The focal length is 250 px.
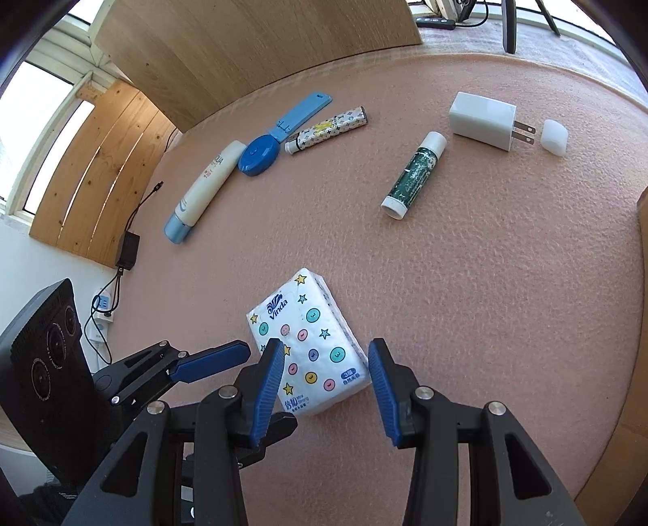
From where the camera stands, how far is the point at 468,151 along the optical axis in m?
0.14

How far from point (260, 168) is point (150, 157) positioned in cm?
50.7

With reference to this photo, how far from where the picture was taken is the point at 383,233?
6.15 inches

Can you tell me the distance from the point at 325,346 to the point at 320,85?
11.86 inches

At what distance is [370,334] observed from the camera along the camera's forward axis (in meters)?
0.14

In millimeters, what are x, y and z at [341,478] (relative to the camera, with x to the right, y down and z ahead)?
(10, 129, 125)

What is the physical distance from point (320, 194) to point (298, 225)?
3.1 cm

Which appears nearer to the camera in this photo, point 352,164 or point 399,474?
point 399,474

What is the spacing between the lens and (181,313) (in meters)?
0.25

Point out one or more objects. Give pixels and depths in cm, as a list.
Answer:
- white tissue pack [312, 336]: 13.1 cm

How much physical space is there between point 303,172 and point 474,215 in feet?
0.48

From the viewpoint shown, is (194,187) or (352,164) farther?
(194,187)

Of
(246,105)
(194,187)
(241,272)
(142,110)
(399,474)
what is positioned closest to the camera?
(399,474)

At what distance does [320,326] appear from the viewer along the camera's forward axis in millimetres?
130

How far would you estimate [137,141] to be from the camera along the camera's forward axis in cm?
43.0

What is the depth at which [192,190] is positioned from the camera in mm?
251

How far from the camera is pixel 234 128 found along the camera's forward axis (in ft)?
1.03

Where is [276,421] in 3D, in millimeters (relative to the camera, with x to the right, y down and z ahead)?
(-25, 72, 111)
